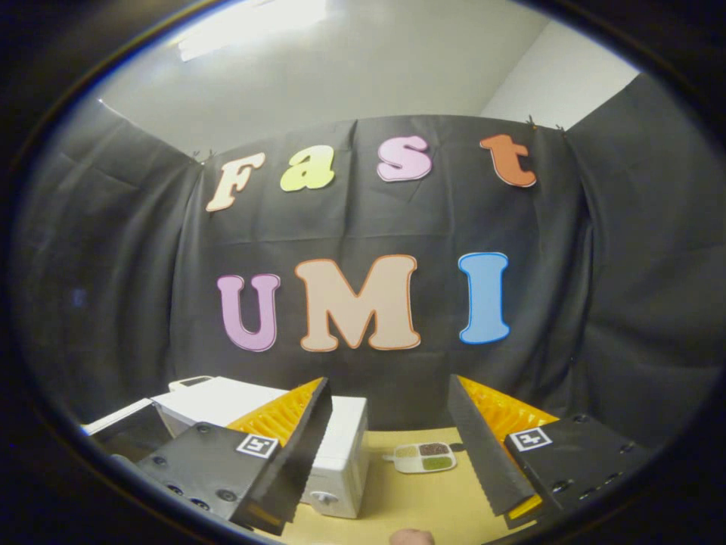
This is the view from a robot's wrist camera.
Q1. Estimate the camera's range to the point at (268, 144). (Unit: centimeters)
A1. 84.6

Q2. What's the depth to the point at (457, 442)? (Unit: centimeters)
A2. 49.6

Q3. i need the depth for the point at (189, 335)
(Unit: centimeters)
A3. 75.7

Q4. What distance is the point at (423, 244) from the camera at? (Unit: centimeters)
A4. 67.6

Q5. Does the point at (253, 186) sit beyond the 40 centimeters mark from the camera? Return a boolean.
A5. true

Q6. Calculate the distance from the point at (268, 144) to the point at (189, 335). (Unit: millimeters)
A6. 943

